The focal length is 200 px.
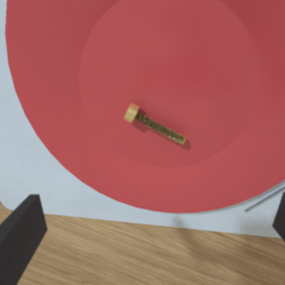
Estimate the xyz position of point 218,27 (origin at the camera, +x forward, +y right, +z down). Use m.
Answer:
(0.125, 0.050, -0.075)

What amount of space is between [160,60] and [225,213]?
17.4 cm

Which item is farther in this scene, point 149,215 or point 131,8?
point 149,215

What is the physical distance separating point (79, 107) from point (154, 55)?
7.9 cm

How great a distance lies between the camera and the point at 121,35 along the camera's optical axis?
139mm

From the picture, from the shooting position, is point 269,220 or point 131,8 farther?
point 269,220

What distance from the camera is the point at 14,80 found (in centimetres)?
16.1

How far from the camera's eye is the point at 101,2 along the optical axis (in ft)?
0.426

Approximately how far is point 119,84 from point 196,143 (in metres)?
0.083

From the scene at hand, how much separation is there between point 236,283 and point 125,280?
18.0cm

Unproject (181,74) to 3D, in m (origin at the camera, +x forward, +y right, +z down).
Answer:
(0.144, 0.029, -0.051)

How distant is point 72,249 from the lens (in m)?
0.319

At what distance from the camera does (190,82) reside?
14.6cm

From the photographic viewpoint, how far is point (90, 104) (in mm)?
172

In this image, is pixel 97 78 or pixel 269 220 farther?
pixel 269 220

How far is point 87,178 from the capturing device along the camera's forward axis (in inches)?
8.07

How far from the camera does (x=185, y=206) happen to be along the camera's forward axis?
0.199 meters

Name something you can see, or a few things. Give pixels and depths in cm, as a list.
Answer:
- plate (186, 81): 14.6 cm
- bolt (156, 126): 15.9 cm
